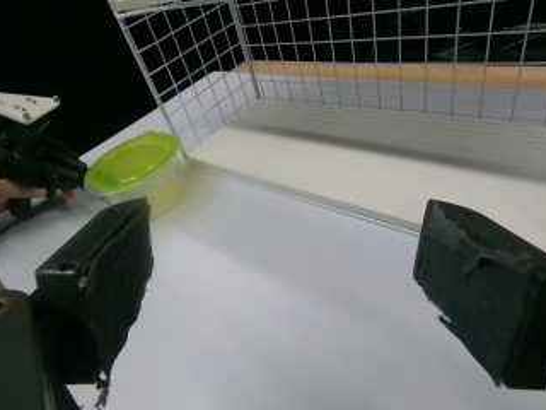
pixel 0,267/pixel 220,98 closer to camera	pixel 0,267
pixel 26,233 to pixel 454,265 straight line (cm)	51
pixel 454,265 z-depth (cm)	8
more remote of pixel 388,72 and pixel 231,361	pixel 388,72
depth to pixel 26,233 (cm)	45
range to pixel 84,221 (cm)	44
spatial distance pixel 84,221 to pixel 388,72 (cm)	45
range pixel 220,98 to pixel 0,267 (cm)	40
